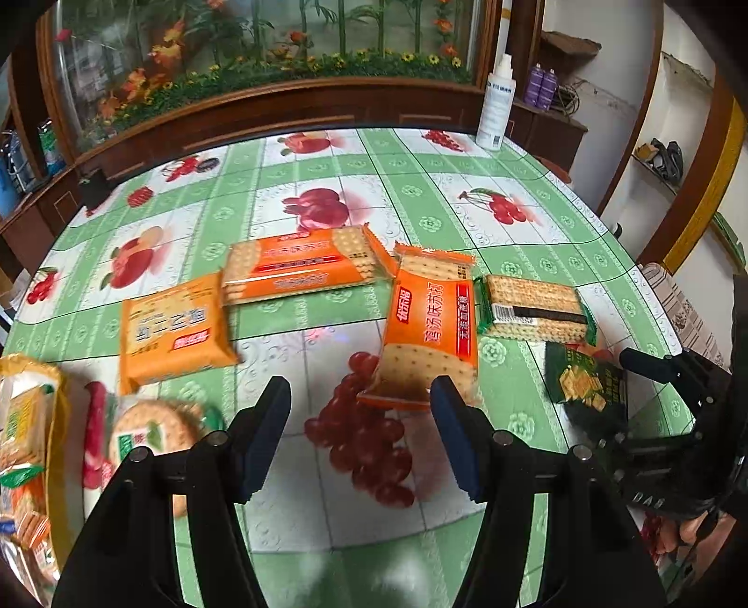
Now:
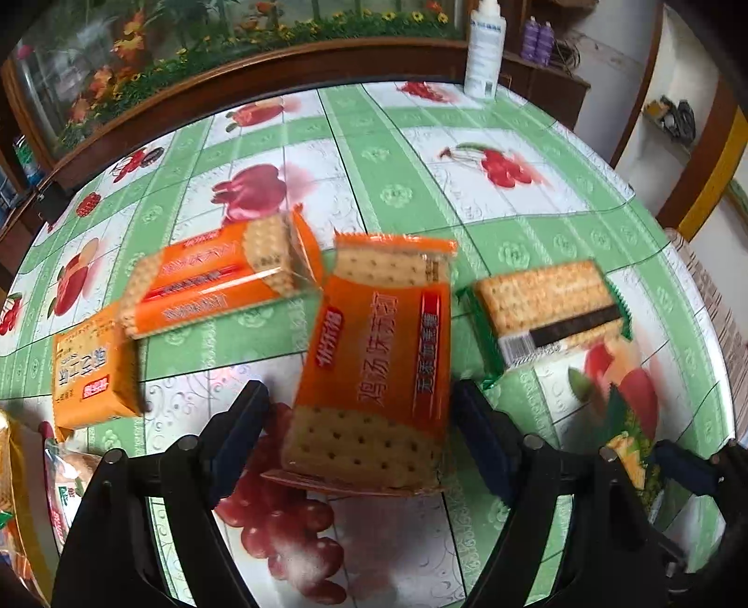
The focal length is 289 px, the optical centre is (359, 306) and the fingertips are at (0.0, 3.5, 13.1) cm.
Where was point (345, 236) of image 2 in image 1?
[406, 246]
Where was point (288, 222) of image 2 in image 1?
[364, 232]
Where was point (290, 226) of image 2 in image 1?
[365, 236]
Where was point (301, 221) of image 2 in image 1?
[371, 233]
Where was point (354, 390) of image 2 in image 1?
[422, 334]
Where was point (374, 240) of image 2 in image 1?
[424, 251]
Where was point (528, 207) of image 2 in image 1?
[522, 238]
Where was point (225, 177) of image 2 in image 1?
[292, 193]
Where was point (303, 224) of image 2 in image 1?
[373, 236]
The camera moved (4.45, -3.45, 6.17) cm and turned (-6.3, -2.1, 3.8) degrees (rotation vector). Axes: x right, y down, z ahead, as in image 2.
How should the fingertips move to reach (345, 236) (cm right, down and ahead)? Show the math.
Same point in image 1: (406, 246)
Lens distortion: small
With the camera's turn undone = (406, 246) rotated by (6.3, 2.1, -3.8) degrees = (413, 208)
Shift in x = 413 - 345 = 68 px
Pixels from centre = 413 - 359 = 54 px
Depth = (focal length * move right - pixels from centre * move ahead) / shift = (289 * 4.45 - 54 * 6.17) / 68 = (1286.05 - 333.18) / 68 = 952.87 / 68 = 14.0 cm
Right of the camera = (x - centre x) * depth / focal length = (345 - 359) * 14.0 / 289 = -0.7 cm
Down from the camera = (y - centre y) * depth / focal length = (236 - 306) * 14.0 / 289 = -3.4 cm
From the fingertips = (right, down, depth) - fingertips = (-0.7, -3.4, 14.0) - (0.0, 3.5, 13.1) = (-0.7, -6.9, 0.9) cm
If I closed now, would that point be between the fingertips? no
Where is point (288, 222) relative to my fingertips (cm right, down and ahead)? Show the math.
Same point in image 1: (364, 232)
Lens distortion: small
With the camera's turn undone = (364, 232) rotated by (6.3, 2.1, -3.8) degrees = (369, 196)
Shift in x = 369 - 288 = 81 px
Pixels from centre = 369 - 359 = 10 px
Depth = (focal length * move right - pixels from centre * move ahead) / shift = (289 * 4.45 - 10 * 6.17) / 81 = (1286.05 - 61.7) / 81 = 1224.35 / 81 = 15.1 cm
Right of the camera: about -3.9 cm
Down from the camera: about -4.6 cm
From the fingertips = (right, down, depth) - fingertips = (-3.9, -4.6, 15.1) - (0.0, 3.5, 13.1) = (-3.9, -8.1, 2.0) cm
If I closed now, would that point be between the fingertips? no
